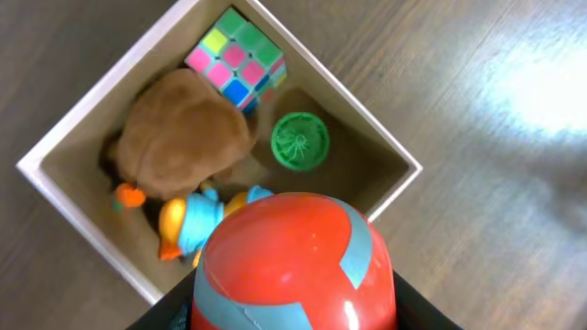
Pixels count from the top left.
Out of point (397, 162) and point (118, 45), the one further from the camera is point (118, 45).
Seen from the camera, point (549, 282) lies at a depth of 30cm.
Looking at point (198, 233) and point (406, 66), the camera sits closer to point (198, 233).
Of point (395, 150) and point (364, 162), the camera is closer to point (395, 150).
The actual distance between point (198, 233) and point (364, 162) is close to 16cm.
